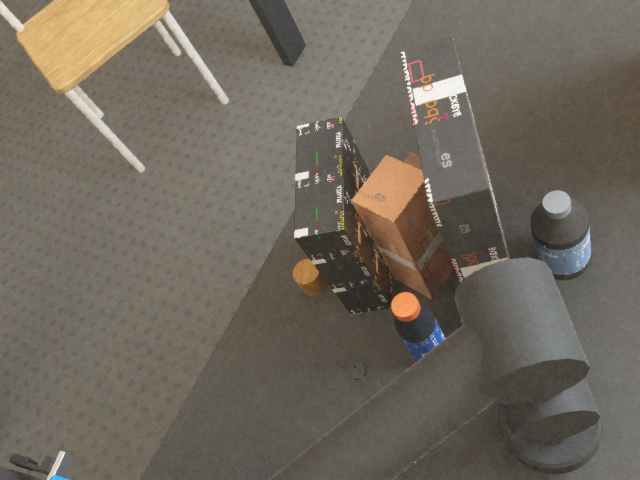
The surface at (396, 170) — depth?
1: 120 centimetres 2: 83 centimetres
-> 2
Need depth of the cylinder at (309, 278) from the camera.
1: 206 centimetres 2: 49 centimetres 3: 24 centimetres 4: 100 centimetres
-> 4
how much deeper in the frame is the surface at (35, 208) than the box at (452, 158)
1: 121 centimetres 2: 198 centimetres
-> 2
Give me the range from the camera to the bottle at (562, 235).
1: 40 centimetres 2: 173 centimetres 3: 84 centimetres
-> 3
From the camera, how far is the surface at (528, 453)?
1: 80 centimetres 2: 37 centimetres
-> 1
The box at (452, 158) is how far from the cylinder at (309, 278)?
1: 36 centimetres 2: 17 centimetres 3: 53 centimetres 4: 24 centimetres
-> 1
